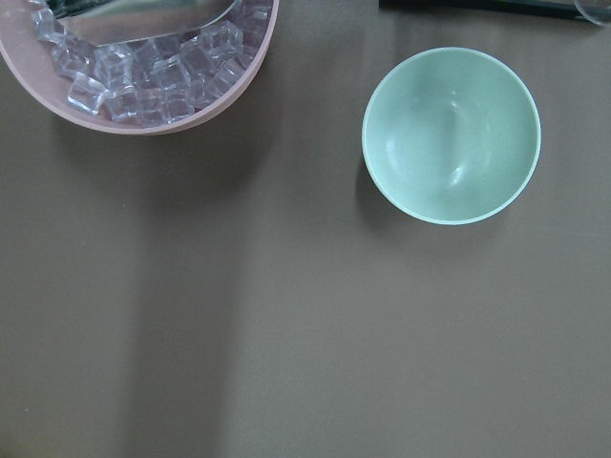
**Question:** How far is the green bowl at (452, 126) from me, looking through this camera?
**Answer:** ~38.8 centimeters

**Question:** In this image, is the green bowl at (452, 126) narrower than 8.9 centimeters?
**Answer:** No

